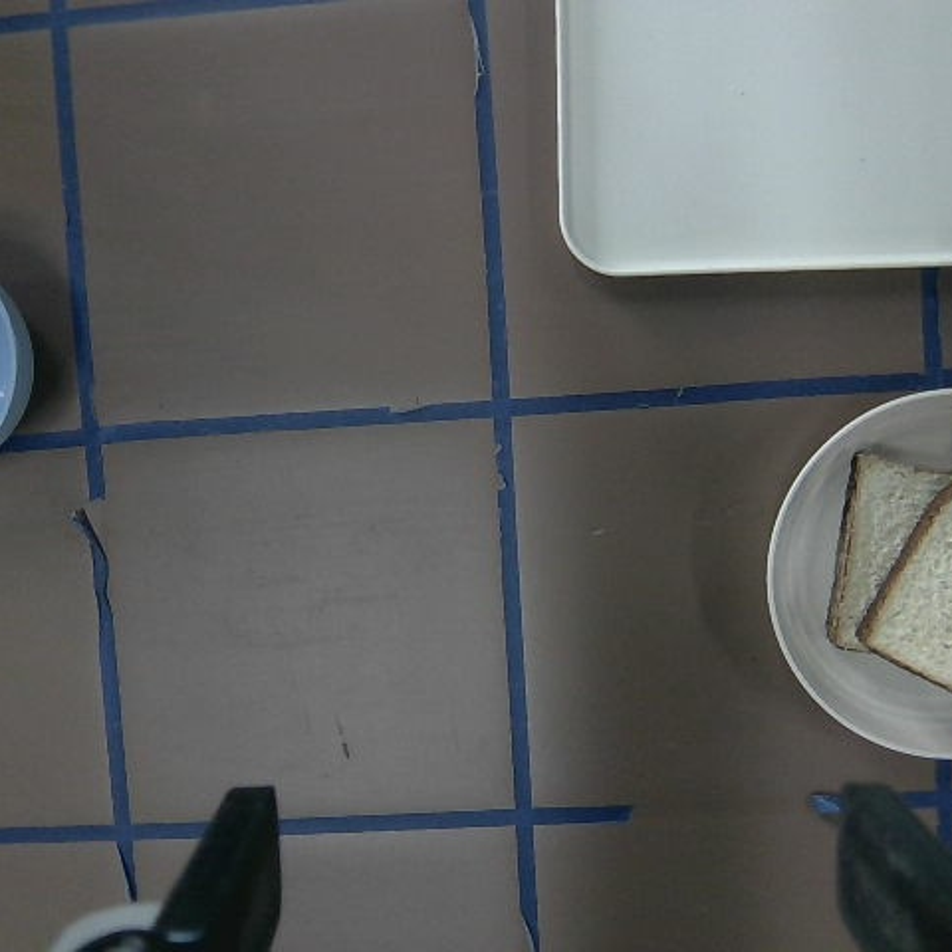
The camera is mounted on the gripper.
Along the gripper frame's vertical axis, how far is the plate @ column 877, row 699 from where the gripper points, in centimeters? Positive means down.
10.5

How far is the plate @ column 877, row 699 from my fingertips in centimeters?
42.3

